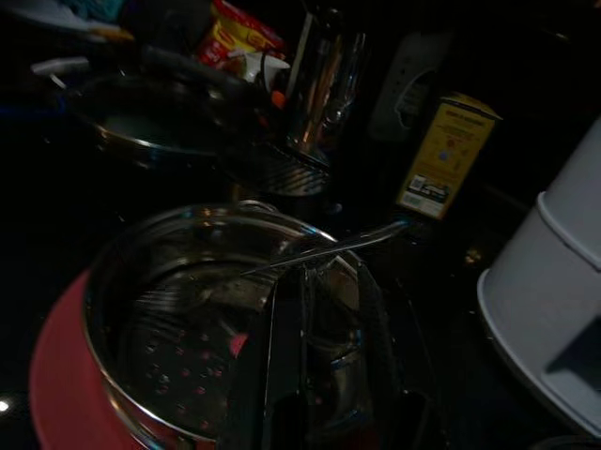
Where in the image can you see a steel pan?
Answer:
170,310
